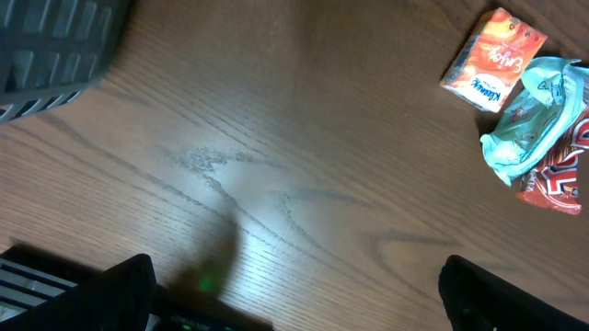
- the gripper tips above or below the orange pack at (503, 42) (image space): below
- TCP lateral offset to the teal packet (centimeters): 23 to the right
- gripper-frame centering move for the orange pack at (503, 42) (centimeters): 18 to the right, 6 up
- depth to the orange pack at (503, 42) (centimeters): 25
